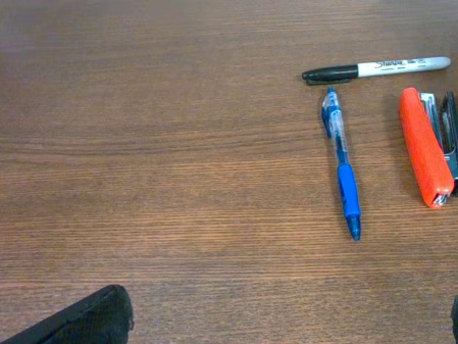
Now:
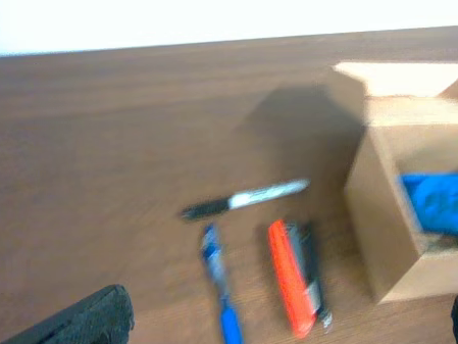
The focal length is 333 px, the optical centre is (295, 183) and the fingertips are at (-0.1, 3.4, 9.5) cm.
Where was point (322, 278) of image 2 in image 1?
out of view
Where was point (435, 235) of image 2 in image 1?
out of view
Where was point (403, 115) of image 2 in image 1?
out of view
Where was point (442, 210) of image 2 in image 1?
out of view
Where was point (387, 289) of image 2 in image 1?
out of view
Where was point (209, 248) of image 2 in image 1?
[329, 107]
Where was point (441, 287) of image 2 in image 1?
out of view
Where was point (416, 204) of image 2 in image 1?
out of view
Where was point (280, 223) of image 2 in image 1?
[414, 89]
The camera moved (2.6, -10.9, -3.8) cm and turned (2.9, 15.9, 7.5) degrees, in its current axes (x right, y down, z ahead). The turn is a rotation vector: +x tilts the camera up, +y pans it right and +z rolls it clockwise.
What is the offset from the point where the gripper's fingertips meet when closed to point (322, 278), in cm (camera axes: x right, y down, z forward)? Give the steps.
Match in image 1: out of view, so can't triangulate
Estimated depth ≈ 30.8 cm
Right of the camera = (x − centre x) × depth / focal length = (322 − 295) × 30.8 / 333 = 2.5 cm
Down from the camera = (y − centre y) × depth / focal length = (278 − 183) × 30.8 / 333 = 8.8 cm
From the fingertips = (right, down, depth) − fingertips = (2.5, 8.8, 30.8) − (-0.1, 3.4, 9.5) = (2.6, 5.4, 21.3) cm
Would the fingertips close on that exact spot? no
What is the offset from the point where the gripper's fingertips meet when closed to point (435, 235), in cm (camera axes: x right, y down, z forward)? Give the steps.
Match in image 1: out of view, so can't triangulate
Estimated depth ≈ 29.5 cm
Right of the camera = (x − centre x) × depth / focal length = (435 − 295) × 29.5 / 333 = 12.4 cm
Down from the camera = (y − centre y) × depth / focal length = (235 − 183) × 29.5 / 333 = 4.6 cm
From the fingertips = (right, down, depth) − fingertips = (12.4, 4.6, 29.5) − (-0.1, 3.4, 9.5) = (12.5, 1.2, 20.0) cm
Would the fingertips close on that exact spot? no
